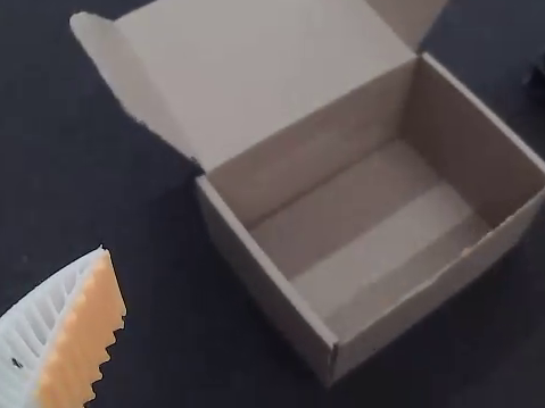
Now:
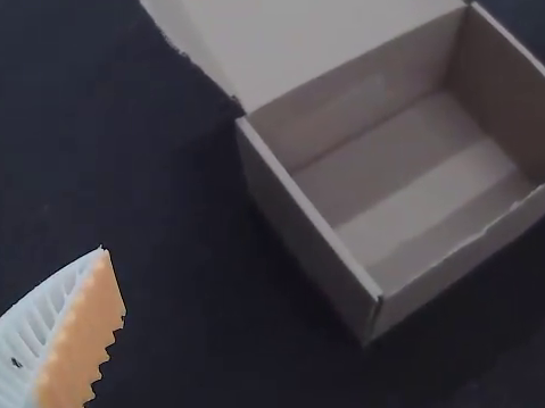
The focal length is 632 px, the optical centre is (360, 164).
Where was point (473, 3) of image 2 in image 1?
[425, 55]
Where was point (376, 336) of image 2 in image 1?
[338, 379]
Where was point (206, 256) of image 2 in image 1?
[175, 306]
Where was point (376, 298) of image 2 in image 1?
[331, 346]
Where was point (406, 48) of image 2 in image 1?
[360, 101]
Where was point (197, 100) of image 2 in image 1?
[163, 155]
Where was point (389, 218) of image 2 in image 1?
[349, 266]
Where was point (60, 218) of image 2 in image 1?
[38, 270]
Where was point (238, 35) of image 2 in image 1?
[196, 96]
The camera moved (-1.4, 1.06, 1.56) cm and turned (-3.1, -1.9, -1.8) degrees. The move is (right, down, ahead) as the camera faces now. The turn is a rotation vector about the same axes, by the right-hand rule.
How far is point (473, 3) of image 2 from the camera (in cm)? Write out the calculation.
Same point in image 1: (425, 55)
Lens distortion: too large to triangulate
Estimated depth ≈ 39.8 cm
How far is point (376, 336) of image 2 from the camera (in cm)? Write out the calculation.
Same point in image 1: (338, 379)
Lens distortion: too large to triangulate
Estimated depth ≈ 35.8 cm
